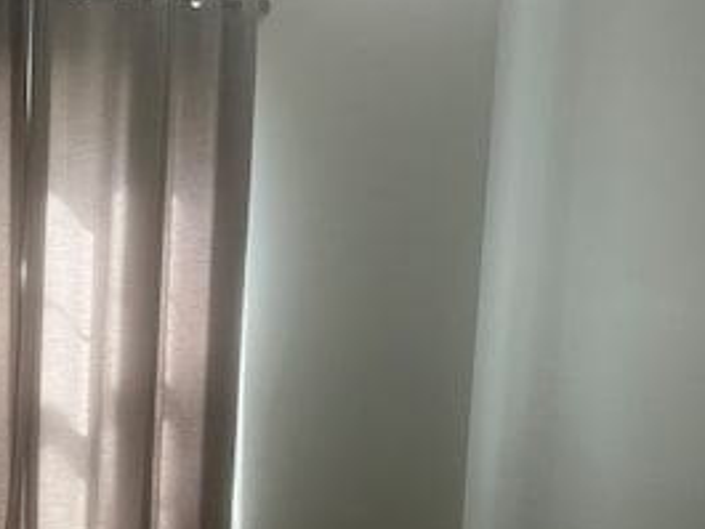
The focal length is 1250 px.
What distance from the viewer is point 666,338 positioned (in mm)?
4091

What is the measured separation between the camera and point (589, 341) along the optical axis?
434 centimetres

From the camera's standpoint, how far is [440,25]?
4.59 metres

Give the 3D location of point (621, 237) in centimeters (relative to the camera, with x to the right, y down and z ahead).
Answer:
(85, -8, 426)

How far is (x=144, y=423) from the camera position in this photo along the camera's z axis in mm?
3772

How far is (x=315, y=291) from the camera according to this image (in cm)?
432

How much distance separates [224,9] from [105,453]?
1430mm

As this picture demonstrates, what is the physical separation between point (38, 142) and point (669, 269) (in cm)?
198

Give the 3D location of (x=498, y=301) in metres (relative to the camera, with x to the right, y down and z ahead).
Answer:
(0.52, 0.14, 4.71)

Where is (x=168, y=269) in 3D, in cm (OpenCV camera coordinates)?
(-57, 1, 387)

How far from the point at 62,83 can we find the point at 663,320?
1.99 meters

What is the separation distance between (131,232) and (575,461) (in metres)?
1.71

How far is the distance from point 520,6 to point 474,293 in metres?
1.03

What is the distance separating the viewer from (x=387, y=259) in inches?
177

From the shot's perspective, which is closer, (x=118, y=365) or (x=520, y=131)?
(x=118, y=365)

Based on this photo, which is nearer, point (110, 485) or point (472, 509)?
point (110, 485)

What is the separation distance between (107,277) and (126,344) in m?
0.21

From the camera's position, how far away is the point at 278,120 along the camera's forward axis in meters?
4.21

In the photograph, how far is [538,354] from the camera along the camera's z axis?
453 centimetres

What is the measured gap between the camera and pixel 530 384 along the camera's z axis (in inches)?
179
